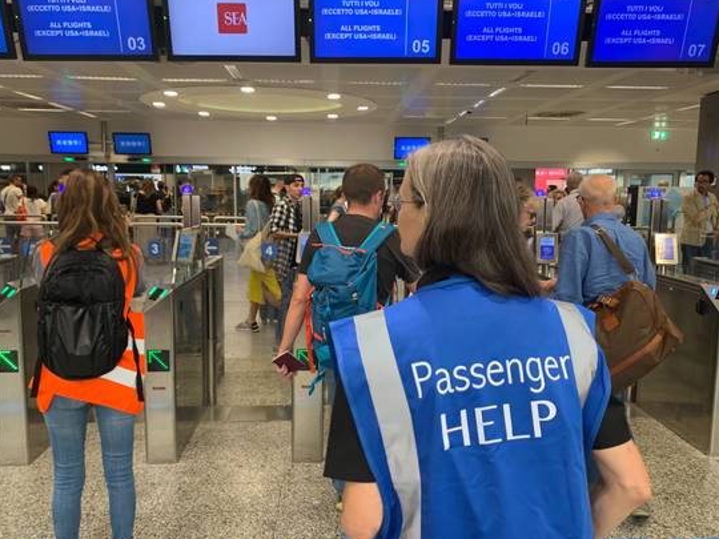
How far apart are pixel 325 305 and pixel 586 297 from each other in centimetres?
113

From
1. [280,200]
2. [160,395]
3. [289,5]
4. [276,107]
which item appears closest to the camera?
[160,395]

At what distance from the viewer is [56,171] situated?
13540mm

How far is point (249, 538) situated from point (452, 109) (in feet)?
30.1

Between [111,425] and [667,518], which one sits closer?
[111,425]

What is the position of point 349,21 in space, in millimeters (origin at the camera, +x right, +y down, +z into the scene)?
(-62, -1532, 3844)

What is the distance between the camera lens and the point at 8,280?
435cm

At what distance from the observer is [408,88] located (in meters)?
8.16

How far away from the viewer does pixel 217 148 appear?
1335cm

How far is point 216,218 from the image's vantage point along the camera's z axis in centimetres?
1248

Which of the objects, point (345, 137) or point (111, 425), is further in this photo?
point (345, 137)

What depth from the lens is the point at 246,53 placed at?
3.87 metres

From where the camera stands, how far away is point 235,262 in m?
10.6

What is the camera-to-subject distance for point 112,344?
6.50ft

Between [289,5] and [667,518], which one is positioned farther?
[289,5]

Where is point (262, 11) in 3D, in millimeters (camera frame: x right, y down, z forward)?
(-585, -1565, 3764)

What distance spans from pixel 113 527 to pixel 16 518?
2.49 feet

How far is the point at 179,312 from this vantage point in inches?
138

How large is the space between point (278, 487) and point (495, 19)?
303 centimetres

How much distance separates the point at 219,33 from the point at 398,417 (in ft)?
11.6

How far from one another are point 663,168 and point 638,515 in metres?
13.1

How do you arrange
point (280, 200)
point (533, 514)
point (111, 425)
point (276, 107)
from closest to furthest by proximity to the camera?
point (533, 514)
point (111, 425)
point (280, 200)
point (276, 107)

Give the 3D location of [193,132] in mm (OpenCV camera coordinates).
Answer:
(-3539, -2927, 13258)
